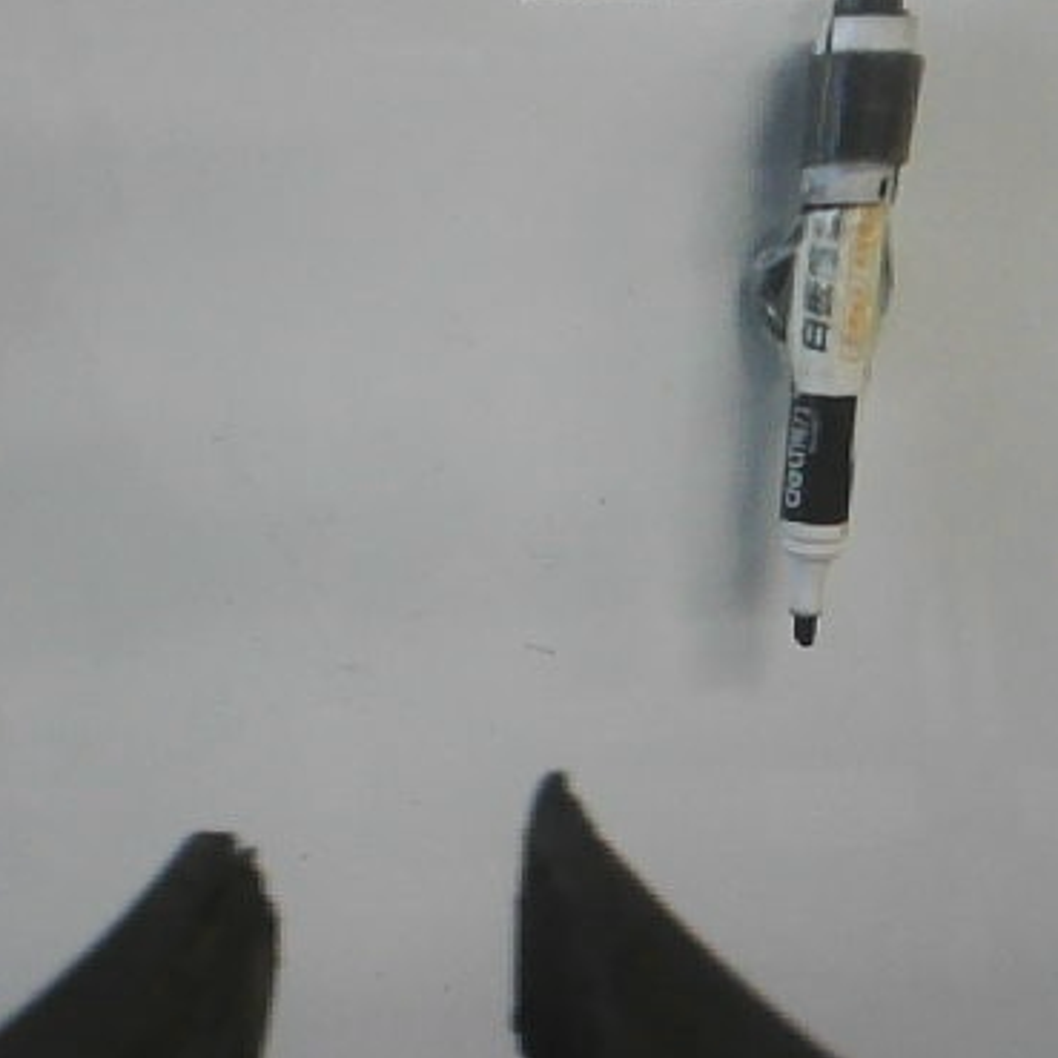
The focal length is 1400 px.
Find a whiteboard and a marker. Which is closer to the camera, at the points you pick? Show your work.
Whiteboard: at (75, 428), depth ≈ 33.1 cm
Marker: at (867, 64), depth ≈ 27.8 cm
Depths: 27.8 < 33.1
Closer: marker
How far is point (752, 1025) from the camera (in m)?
0.087
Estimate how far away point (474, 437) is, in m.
0.330
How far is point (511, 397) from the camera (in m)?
0.327
